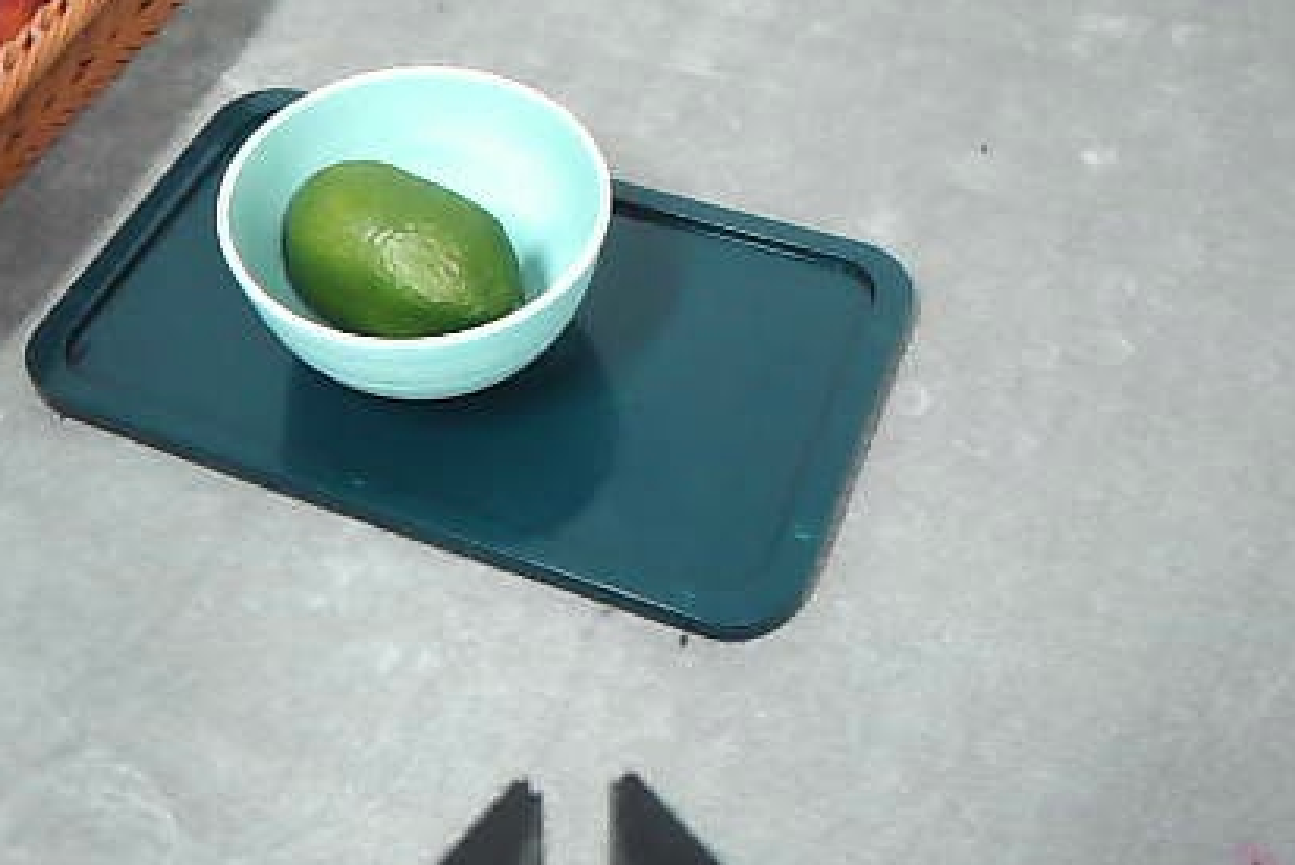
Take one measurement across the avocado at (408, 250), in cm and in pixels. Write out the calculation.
True size ≈ 7.3 cm
Edges: (284, 250), (513, 250)
Size in the image = 513 - 284 = 229 px
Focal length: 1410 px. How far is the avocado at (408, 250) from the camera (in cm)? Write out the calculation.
Distance = focal length × true size / size in the image = 1410 × 7.3 / 229 = 44.9 cm
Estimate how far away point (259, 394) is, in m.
0.46
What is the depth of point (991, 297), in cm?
48.5
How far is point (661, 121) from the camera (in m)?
0.54
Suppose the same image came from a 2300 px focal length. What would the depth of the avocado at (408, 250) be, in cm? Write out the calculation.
Distance = focal length × true size / size in the image = 2300 × 7.3 / 229 = 73.3 cm
